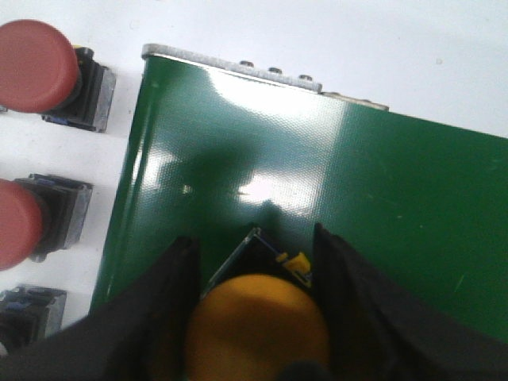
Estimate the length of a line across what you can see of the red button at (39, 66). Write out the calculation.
Real size ≈ 3.6 cm
Endpoints: (39, 21), (39, 112)
Size in pixels = 112 − 21 = 91 px
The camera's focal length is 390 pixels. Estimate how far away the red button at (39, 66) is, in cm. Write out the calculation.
Depth = focal length × real size ÷ size in pixels = 390 × 3.6 ÷ 91 = 15.4 cm
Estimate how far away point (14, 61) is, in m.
0.159
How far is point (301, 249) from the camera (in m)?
0.175
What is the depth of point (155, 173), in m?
0.170
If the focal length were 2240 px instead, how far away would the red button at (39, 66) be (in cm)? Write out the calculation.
Depth = focal length × real size ÷ size in pixels = 2240 × 3.6 ÷ 91 = 88.6 cm
